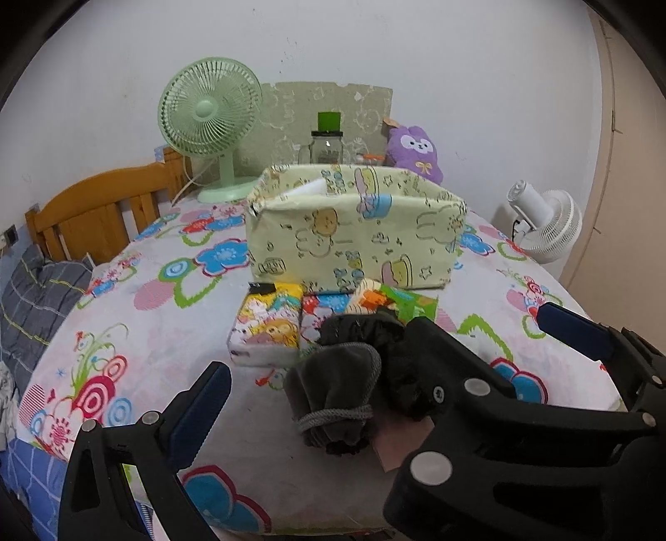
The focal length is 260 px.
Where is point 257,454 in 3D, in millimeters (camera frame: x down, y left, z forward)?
(97, 46, 124)

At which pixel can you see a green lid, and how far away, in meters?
[329,121], 0.470 meters

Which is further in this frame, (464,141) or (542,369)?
(464,141)

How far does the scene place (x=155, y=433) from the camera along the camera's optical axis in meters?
0.054

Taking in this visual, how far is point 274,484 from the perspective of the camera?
0.362ft

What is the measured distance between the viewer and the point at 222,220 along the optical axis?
40.7cm

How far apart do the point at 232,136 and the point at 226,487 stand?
52.6 centimetres

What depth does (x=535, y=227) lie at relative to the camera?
623 millimetres

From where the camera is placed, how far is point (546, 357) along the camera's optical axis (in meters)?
0.180

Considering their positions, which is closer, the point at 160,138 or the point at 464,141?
the point at 160,138

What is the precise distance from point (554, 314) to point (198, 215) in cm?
53.5

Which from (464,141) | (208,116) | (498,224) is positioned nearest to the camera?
(208,116)

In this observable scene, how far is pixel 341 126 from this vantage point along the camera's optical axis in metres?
0.587

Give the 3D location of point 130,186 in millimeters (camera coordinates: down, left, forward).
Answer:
(-317, 622, 540)

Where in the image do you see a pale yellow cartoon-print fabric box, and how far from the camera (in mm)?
(354, 233), 205 mm

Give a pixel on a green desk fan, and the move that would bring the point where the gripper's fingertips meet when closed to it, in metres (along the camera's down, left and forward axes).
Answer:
(210, 120), offset (-0.349, 0.231, 0.224)

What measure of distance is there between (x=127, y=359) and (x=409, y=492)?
23.9cm

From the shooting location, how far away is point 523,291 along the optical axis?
26.7 cm

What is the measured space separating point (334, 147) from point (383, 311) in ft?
1.489

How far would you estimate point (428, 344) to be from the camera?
3.24 inches

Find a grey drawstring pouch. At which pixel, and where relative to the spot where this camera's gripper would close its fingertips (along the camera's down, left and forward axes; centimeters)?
[333, 395], offset (1.5, 0.1, -1.4)

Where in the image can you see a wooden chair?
(100,212)
